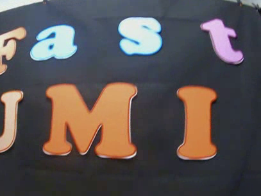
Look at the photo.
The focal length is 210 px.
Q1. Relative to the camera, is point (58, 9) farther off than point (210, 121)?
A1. yes

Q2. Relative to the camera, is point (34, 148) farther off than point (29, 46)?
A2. no

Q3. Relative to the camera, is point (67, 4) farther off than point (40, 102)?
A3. yes

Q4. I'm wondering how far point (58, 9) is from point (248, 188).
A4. 126.9 cm

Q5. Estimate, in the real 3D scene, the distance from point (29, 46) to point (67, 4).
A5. 33.6 cm

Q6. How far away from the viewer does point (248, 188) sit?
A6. 67.7 cm

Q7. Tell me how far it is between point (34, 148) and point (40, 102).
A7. 22.4 cm

